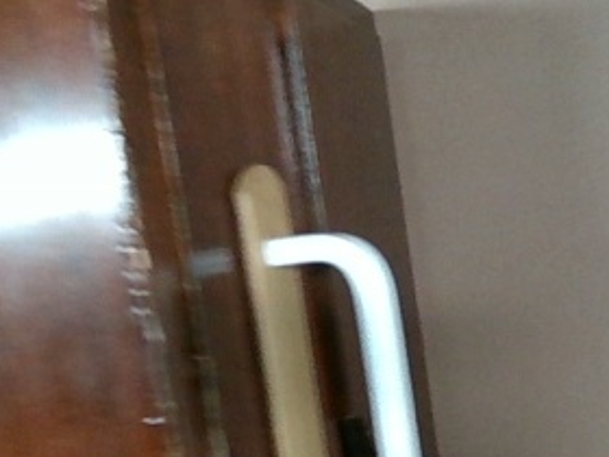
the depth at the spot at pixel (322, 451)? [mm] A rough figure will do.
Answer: Close to 243 millimeters.
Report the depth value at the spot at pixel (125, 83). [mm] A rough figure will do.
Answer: It's roughly 190 millimeters from the lens.
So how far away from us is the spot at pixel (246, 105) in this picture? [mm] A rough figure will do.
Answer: 242 millimeters from the camera.
